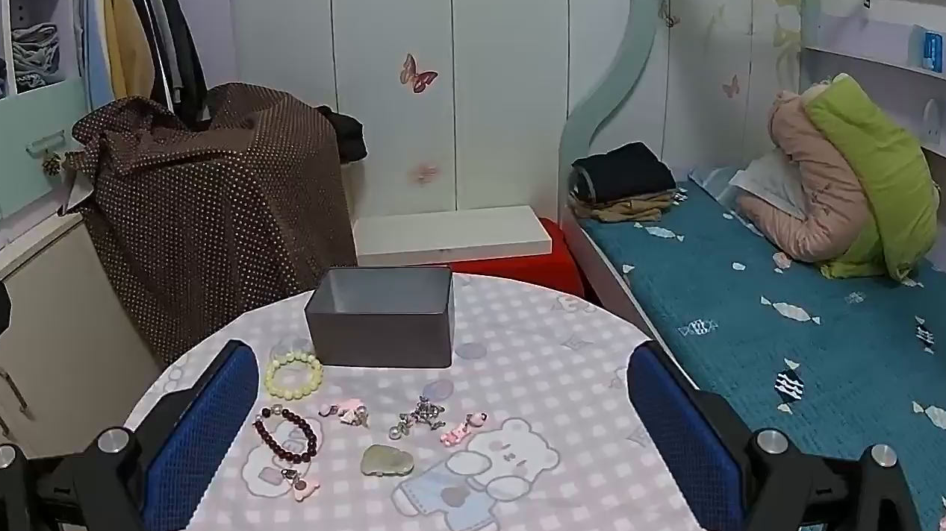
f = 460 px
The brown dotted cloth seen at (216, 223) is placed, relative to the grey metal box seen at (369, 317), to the left in this shot.
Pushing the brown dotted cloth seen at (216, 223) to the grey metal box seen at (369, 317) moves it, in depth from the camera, closer
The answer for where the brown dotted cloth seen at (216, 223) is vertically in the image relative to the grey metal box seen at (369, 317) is up.
